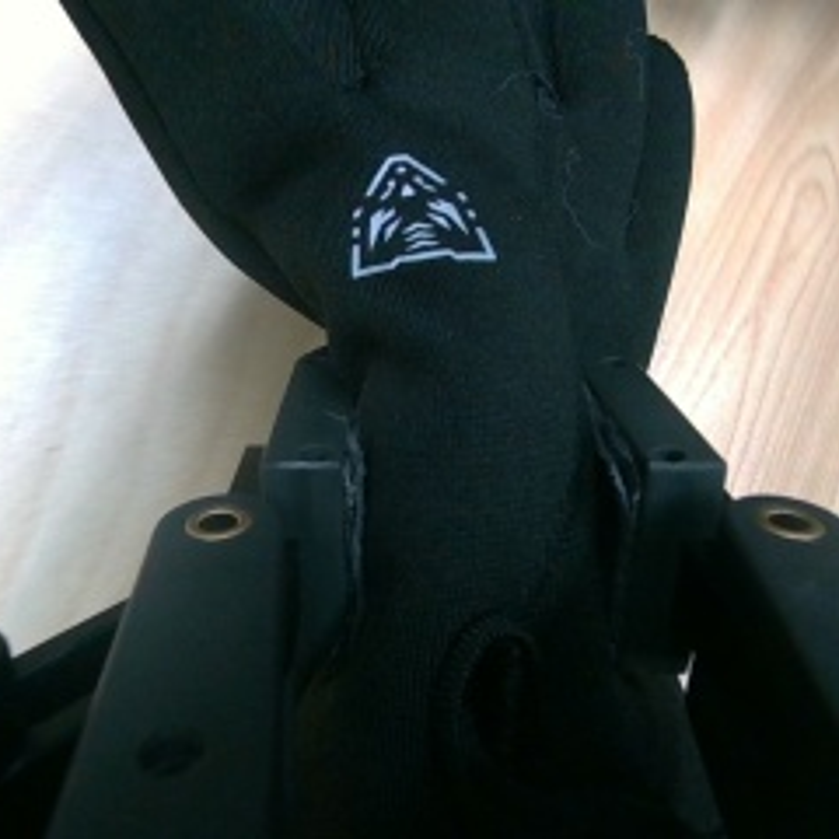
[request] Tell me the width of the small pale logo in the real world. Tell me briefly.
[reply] Just about 0.015 m.
